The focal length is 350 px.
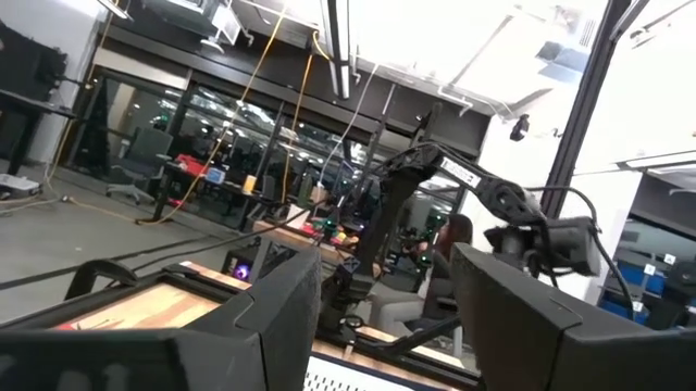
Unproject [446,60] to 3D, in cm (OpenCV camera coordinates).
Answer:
(100.8, -147.9, 373.1)

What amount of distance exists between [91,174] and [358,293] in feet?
16.98

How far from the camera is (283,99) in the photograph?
4656 mm

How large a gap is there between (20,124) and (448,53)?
4.43 metres

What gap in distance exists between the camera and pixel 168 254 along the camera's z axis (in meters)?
3.27

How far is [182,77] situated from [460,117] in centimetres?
368.7

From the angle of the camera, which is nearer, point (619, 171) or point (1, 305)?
point (1, 305)

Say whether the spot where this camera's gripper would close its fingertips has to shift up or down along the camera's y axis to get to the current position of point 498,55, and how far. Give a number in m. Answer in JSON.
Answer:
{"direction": "up", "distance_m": 1.383}

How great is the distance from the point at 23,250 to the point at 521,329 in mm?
3420

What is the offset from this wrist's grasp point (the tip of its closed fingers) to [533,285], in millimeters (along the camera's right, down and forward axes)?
(29, 0, -34)

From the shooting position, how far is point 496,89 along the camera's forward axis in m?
3.90

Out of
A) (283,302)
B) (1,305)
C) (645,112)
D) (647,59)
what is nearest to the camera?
(283,302)

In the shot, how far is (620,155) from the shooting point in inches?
125.23

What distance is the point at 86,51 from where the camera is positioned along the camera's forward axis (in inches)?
171.27

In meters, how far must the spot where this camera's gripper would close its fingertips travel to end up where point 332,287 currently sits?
0.66

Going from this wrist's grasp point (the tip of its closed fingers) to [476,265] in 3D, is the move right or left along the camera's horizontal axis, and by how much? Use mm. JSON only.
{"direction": "right", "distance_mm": 21}

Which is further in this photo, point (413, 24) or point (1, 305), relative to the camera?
point (413, 24)

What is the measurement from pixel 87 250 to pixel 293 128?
8.644ft

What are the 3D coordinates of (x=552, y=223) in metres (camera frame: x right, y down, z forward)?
(0.279, 0.033, 0.484)

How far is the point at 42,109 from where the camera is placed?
11.916ft

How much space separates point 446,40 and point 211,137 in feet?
10.25

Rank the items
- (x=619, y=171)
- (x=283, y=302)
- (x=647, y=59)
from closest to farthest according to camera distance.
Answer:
(x=283, y=302) → (x=647, y=59) → (x=619, y=171)

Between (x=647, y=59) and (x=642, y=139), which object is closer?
(x=647, y=59)

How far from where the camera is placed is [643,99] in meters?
2.80

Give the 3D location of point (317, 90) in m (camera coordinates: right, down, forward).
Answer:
(-0.457, -1.437, 4.657)

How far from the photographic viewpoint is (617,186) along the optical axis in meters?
3.10

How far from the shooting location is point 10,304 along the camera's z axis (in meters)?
1.86
